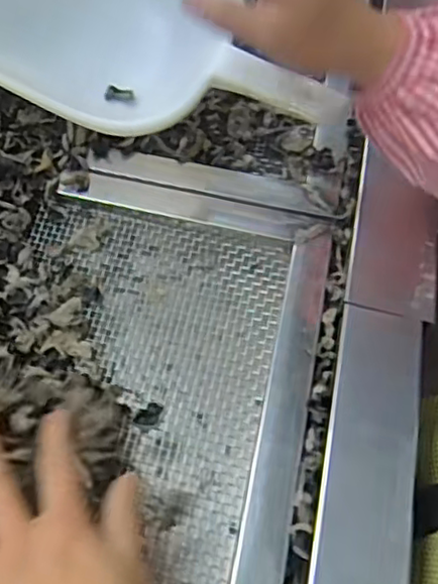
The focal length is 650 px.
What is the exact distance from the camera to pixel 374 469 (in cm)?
38.5

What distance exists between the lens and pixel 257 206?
18.78 inches

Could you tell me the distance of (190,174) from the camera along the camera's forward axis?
0.49 m

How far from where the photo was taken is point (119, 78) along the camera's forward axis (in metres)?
0.48

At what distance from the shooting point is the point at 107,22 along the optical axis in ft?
1.55

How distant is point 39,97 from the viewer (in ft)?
1.37

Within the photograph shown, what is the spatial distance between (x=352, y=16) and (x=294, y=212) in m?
0.17

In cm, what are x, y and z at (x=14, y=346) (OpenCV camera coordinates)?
(-13.3, 3.4, 41.8)

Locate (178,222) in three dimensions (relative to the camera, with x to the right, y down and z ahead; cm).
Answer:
(-3.1, -5.3, 47.6)

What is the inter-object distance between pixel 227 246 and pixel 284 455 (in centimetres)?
15.0

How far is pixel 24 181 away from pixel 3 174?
0.054ft

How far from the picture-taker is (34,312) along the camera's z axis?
0.44 meters

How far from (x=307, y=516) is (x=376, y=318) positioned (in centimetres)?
12.5

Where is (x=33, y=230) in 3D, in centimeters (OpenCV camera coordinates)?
(-14.0, -4.7, 47.6)

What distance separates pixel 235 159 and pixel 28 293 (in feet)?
0.62

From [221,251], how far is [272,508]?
0.17 m

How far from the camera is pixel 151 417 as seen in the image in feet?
1.37

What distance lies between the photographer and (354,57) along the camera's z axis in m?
0.35
